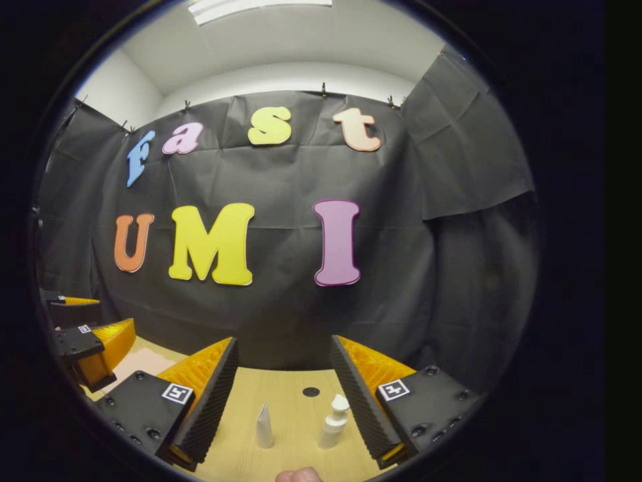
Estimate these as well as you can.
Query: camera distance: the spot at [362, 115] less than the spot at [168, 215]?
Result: no
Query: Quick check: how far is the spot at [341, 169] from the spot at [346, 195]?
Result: My estimate is 5.0in.
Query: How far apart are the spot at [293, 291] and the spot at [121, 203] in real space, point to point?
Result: Estimated: 35.0in.
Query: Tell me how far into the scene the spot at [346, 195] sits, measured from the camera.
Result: About 30.4in from the camera.
